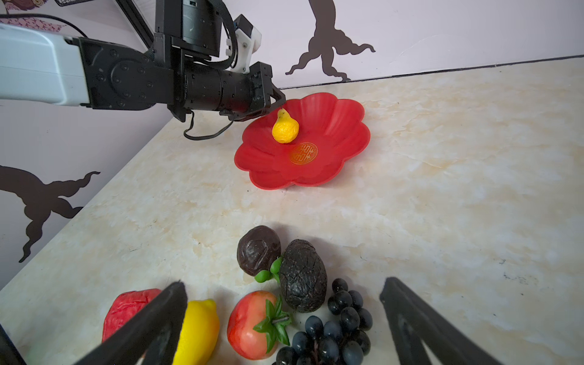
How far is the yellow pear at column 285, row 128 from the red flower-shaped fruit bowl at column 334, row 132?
approx. 10 cm
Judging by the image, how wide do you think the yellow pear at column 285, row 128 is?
approx. 5 cm
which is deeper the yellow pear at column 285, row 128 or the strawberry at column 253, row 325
the yellow pear
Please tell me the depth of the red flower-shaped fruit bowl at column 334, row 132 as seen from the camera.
approx. 42 cm
